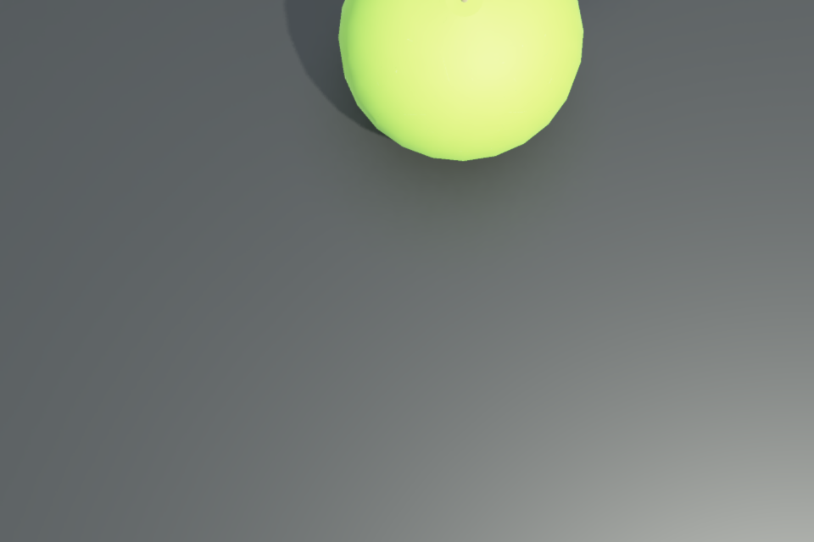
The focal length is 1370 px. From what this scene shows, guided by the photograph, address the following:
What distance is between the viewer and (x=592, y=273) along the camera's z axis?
1.600 feet

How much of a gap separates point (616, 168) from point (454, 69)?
3.71 inches

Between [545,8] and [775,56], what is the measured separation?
4.49 inches

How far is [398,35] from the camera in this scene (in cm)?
43.0

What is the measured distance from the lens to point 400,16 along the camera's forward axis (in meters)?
0.429

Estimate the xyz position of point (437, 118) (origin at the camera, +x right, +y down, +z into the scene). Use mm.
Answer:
(10, -49, 436)

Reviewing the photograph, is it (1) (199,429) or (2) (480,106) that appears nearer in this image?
(2) (480,106)

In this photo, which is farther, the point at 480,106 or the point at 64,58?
the point at 64,58

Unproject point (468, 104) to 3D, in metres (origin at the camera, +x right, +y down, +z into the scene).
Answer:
(0.019, -0.053, 0.432)

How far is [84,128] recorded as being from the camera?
1.634 feet

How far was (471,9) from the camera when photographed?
1.396 feet

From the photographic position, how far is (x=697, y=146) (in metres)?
0.495

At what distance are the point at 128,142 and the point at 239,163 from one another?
4.1 centimetres

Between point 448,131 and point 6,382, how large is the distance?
0.594ft

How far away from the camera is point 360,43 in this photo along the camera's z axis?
44.0 cm

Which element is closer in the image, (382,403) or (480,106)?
(480,106)

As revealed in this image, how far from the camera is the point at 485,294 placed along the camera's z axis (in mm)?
487

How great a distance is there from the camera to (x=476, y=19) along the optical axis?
425 millimetres

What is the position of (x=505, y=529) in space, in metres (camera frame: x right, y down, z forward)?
(0.034, 0.090, 0.473)

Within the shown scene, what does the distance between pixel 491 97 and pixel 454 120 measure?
0.014 meters
